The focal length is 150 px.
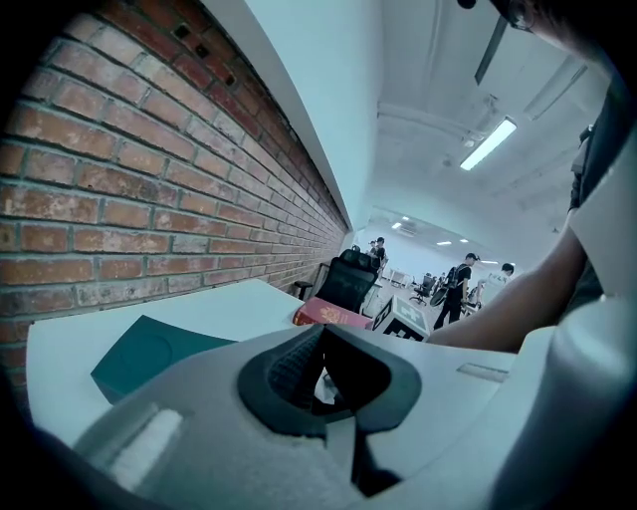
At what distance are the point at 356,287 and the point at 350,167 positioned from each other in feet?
3.63

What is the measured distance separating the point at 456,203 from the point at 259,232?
3.75 metres

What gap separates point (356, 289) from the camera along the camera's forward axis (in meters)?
1.44

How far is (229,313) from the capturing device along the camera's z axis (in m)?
0.39

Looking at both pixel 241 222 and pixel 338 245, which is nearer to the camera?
pixel 241 222

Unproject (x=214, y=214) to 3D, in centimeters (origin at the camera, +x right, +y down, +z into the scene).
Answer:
(-32.3, -11.5, 39.8)

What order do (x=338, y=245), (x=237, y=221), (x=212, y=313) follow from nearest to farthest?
(x=212, y=313) → (x=237, y=221) → (x=338, y=245)

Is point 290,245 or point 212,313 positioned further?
point 290,245

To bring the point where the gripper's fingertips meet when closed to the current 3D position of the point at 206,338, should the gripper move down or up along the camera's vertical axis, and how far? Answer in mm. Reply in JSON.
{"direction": "down", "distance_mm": 96}

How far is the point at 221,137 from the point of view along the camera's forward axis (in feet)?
1.02

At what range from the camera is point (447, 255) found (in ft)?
13.73

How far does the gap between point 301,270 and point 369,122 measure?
1.68 meters

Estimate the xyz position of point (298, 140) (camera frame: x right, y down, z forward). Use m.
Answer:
(-0.107, -0.535, 0.622)

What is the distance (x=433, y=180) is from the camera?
2.56 m

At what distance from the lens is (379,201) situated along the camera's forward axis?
298.4cm

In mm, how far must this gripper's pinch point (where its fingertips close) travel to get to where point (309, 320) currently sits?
377

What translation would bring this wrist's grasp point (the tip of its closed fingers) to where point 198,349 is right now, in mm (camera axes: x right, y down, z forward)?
(-204, 102, 67)

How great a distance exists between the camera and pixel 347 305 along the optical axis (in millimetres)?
1396

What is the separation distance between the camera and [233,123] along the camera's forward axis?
319mm

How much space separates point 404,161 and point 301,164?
293.8cm

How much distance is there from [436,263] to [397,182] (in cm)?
331.2

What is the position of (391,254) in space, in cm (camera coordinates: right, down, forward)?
(237.7, 7.2, 473.7)

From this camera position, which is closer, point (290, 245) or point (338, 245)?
point (290, 245)

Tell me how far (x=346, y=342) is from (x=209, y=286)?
1.840ft

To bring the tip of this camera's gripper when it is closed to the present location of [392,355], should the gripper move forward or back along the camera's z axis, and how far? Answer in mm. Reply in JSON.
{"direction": "back", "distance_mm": 52}

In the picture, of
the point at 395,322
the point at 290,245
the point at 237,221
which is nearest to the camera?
the point at 395,322

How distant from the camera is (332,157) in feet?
2.42
